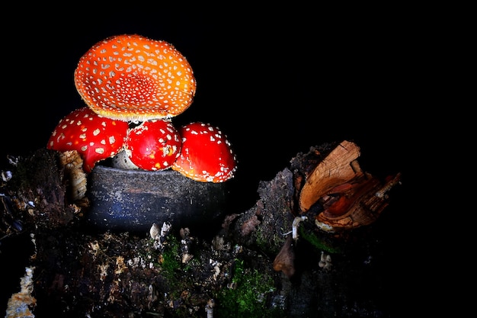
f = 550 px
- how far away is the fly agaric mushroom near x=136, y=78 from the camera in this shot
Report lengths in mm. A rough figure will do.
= 503
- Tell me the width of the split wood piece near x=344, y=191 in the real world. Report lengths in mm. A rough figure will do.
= 83
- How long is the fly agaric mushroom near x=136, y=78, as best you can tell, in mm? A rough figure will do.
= 111
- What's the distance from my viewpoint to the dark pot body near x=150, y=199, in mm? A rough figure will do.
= 535
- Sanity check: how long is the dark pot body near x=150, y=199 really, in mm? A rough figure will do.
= 133
